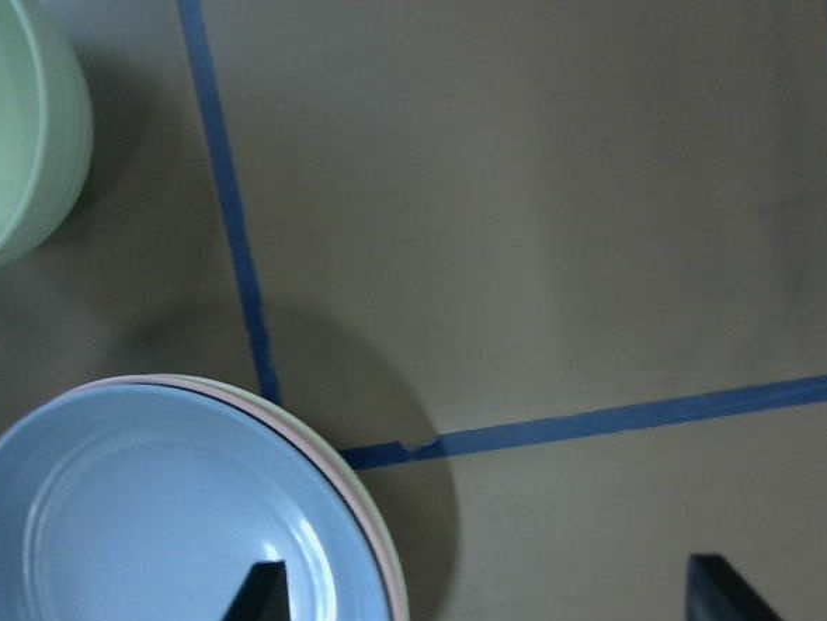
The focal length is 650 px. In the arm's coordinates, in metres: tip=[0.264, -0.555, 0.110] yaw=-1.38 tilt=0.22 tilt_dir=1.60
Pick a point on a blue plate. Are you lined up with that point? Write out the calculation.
Blue plate: pixel (138, 498)
Going straight down, the gripper lands at: (524, 464)
Offset right in the picture ≈ -0.175 m
Offset up in the picture ≈ -0.020 m
Picture right, in the arm's axes = (cos(yaw), sin(yaw)) = (cos(-1.38), sin(-1.38)) = (0.190, -0.982)
Picture up, in the arm's axes = (-sin(yaw), cos(yaw)) = (0.982, 0.190)
Move = offset right · picture right + offset up · picture up = -0.175 · (0.190, -0.982) + (-0.020) · (0.982, 0.190) = (-0.053, 0.168) m
Target = tip + move = (0.264, -0.555) + (-0.053, 0.168) = (0.211, -0.387) m
Distance to move = √((-0.053)² + 0.168²) = 0.176 m
Lined up (within 0.02 m)? 0.176 ≥ 0.02, so no
